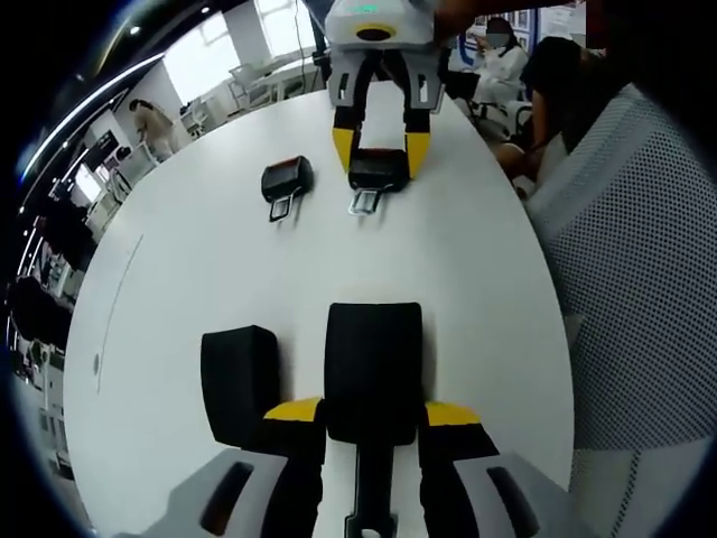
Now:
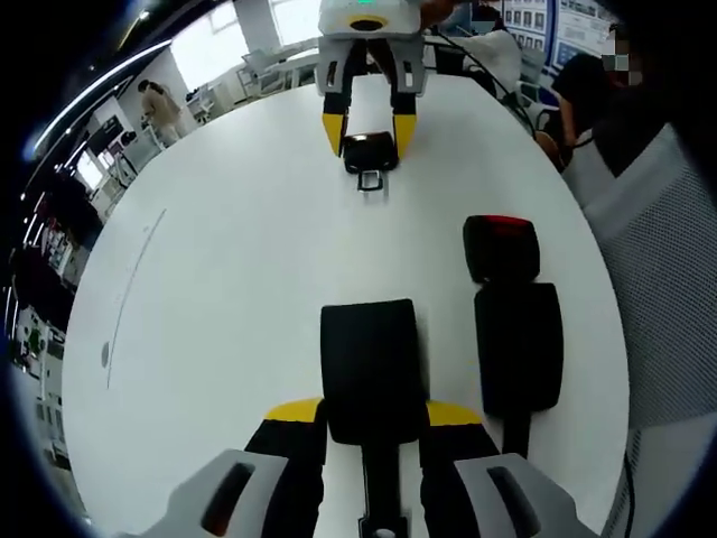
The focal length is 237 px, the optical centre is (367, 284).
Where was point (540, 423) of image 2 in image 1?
hidden
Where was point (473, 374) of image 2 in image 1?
hidden
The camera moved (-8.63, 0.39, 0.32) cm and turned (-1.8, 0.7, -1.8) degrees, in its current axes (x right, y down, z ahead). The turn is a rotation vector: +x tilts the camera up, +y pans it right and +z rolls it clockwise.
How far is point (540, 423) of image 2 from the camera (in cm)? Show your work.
Match in image 1: hidden, so can't triangulate
Depth ~ 10.8 cm
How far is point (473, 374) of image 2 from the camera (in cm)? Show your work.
Match in image 1: hidden, so can't triangulate
Depth ~ 13.2 cm
